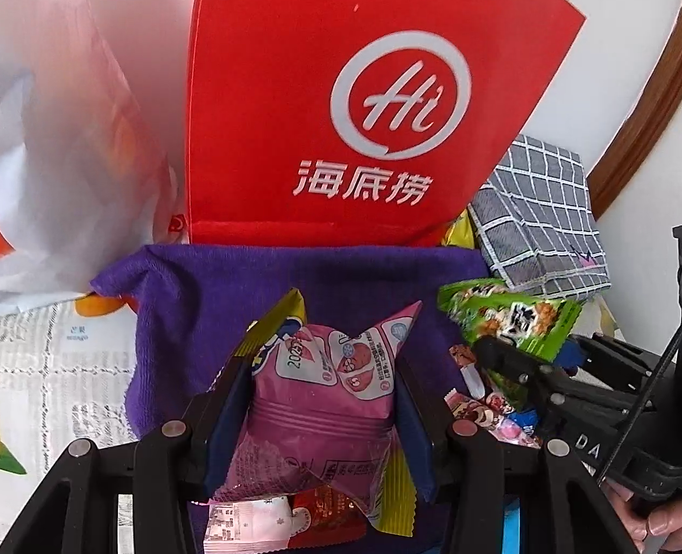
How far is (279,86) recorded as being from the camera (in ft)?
0.45

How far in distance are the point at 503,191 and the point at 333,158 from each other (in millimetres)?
238

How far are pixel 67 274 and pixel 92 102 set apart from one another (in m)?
0.10

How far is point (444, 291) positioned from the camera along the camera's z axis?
19.2 cm

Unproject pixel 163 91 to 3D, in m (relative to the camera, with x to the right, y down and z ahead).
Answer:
(-0.138, -0.149, 0.206)

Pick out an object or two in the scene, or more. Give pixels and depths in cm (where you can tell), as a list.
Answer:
- fruit-print sheet (1, 391)
- pink snack packet (324, 413): 9.7 cm
- purple cloth (227, 294): 21.9 cm
- red paper bag (351, 95): 15.2 cm
- white Miniso bag (1, 122)

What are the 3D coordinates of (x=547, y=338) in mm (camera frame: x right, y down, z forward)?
(115, 33, 156)

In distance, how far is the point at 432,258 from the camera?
0.28 m

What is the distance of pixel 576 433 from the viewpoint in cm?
9.7

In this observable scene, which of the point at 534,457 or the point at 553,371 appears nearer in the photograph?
the point at 534,457

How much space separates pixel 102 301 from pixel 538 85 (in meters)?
0.34

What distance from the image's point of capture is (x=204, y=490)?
6.0cm

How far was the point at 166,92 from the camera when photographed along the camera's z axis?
207mm

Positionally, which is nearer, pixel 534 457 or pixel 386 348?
pixel 534 457

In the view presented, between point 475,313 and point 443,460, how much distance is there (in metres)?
0.12

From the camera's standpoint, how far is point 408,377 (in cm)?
10.4

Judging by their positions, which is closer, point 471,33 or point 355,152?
point 471,33

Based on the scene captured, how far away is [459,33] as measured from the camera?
0.425 feet
